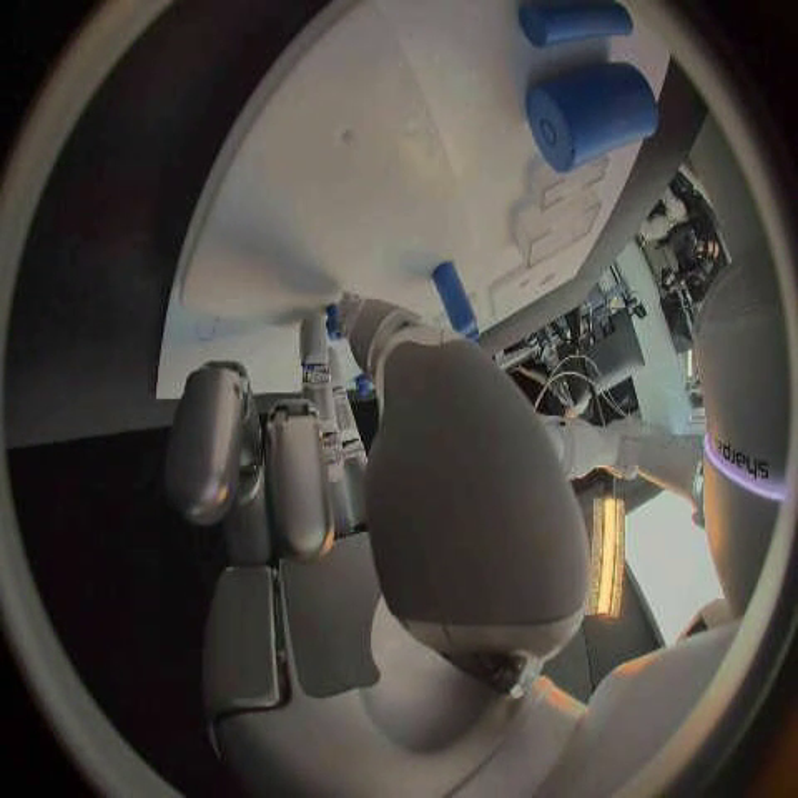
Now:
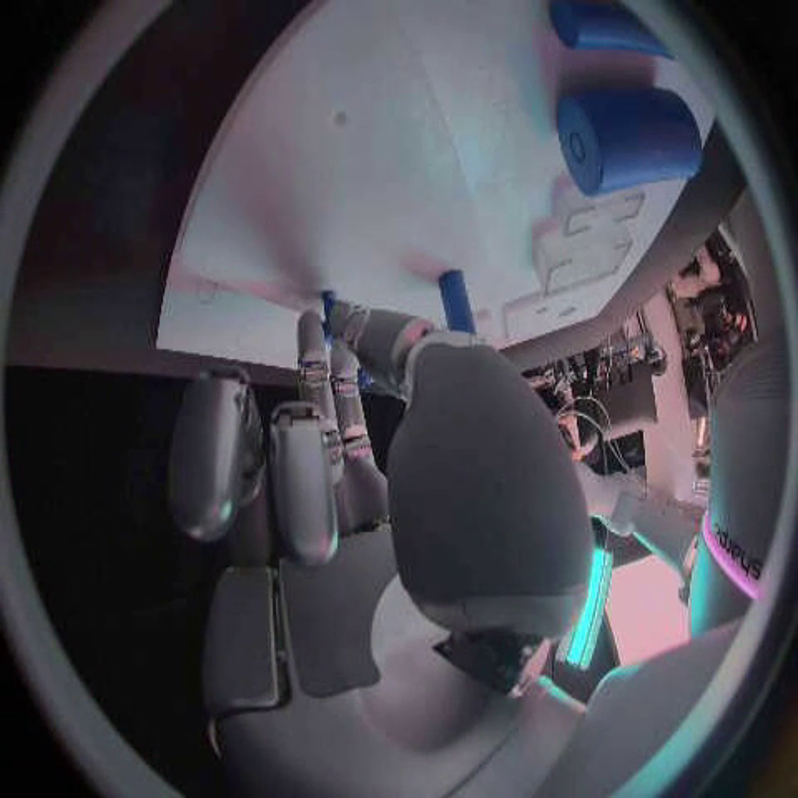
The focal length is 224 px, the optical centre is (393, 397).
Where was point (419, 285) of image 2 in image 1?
[415, 280]
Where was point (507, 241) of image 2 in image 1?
[491, 226]
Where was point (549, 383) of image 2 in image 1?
[535, 351]
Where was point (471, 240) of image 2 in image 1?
[459, 230]
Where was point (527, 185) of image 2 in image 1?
[506, 172]
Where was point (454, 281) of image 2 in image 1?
[447, 272]
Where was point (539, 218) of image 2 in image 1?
[517, 199]
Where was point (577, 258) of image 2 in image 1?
[554, 228]
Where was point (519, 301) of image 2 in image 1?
[503, 279]
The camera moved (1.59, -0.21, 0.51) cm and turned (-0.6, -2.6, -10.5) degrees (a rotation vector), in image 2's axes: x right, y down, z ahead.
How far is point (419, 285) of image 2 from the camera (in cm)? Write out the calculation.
Match in image 1: (415, 280)
Lens distortion: too large to triangulate
Estimated depth ≈ 14.4 cm
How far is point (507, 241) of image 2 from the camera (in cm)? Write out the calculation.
Match in image 1: (491, 226)
Lens distortion: too large to triangulate
Estimated depth ≈ 11.6 cm
